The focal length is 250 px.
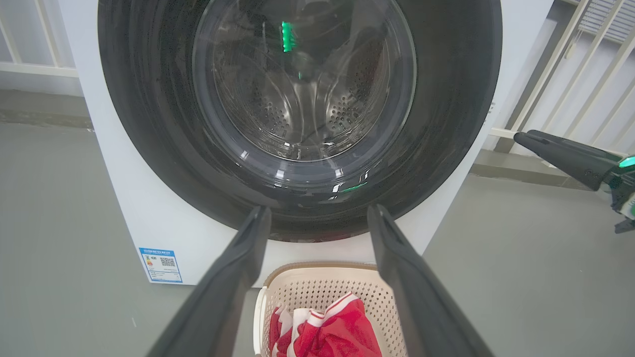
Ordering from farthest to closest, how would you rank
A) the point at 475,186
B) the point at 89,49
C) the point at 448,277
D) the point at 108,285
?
the point at 475,186 > the point at 448,277 > the point at 108,285 > the point at 89,49

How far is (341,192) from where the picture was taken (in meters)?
0.431

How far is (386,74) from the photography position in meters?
0.364

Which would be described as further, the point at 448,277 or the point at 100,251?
the point at 448,277

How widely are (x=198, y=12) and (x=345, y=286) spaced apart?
533mm

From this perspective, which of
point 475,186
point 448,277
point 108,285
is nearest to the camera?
point 108,285

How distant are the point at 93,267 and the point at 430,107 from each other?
739 mm

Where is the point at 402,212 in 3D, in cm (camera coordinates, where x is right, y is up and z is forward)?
(14.7, -5.8, 41.4)

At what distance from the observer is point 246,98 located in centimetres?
38.1

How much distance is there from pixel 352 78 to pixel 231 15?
18.5 cm

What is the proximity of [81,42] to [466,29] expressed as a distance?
0.467m

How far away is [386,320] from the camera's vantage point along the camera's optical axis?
513 mm

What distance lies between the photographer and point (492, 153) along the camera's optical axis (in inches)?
54.89

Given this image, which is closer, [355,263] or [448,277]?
[355,263]

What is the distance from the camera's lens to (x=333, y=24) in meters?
0.333

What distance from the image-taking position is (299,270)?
486mm

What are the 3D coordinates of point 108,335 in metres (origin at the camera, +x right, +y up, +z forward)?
(-0.383, -0.287, 0.412)

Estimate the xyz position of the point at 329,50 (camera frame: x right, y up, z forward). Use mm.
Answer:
(18, 186, 358)

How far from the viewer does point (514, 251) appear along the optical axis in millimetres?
947

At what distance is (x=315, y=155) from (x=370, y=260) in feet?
0.826

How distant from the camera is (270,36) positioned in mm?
340

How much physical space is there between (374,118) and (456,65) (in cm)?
13.2
